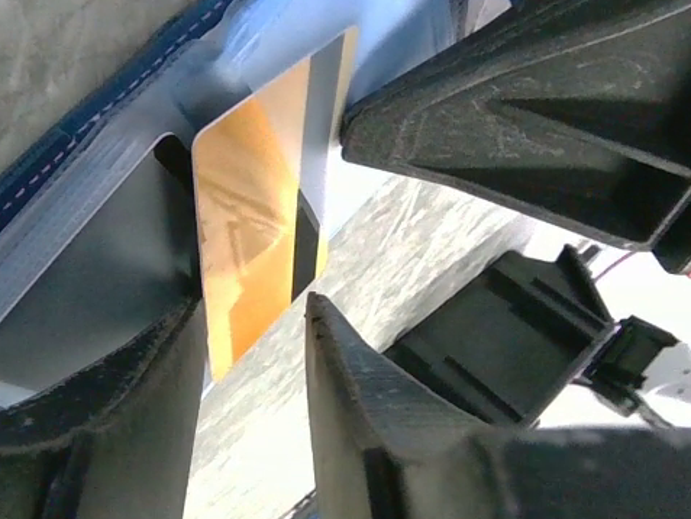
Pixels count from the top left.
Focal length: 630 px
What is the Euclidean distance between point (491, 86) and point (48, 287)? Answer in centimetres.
10.5 cm.
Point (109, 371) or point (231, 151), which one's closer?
Point (109, 371).
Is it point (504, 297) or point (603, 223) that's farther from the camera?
Point (504, 297).
